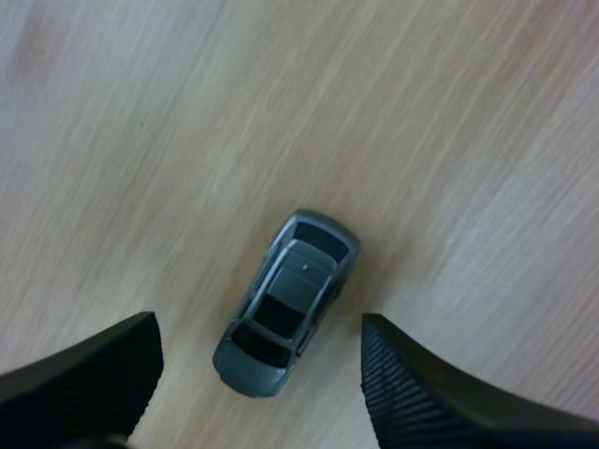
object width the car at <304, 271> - 2.4 centimetres
